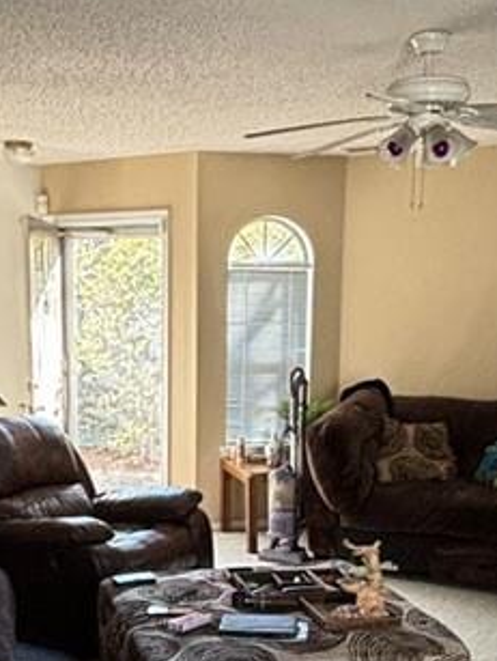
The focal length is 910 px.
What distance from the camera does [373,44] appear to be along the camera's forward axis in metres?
3.49

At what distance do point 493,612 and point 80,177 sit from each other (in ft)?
13.1

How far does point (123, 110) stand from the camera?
4.62 meters

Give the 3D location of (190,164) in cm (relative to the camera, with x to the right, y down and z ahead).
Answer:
(-38, -101, 607)

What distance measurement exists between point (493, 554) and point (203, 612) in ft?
7.70

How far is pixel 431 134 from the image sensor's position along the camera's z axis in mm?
3369

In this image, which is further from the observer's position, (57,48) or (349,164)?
(349,164)

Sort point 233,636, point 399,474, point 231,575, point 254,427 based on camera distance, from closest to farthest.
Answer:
1. point 233,636
2. point 231,575
3. point 399,474
4. point 254,427

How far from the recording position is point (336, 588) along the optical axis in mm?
3199

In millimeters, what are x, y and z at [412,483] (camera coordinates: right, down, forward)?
(927, 876, 5163)

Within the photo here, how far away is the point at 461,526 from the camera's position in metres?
4.84

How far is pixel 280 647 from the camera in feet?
8.77

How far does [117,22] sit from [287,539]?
3280 millimetres

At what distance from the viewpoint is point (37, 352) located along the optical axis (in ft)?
21.5

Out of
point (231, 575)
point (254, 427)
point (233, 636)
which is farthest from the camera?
point (254, 427)

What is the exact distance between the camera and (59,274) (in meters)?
6.69

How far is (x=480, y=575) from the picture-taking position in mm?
4814

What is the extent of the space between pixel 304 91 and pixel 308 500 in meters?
2.28

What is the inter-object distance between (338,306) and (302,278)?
1.04 ft

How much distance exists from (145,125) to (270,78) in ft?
4.10

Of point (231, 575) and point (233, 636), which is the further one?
point (231, 575)

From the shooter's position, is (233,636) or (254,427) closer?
(233,636)

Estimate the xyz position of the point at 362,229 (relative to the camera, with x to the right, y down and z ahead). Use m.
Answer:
(0.75, -0.63, 6.37)
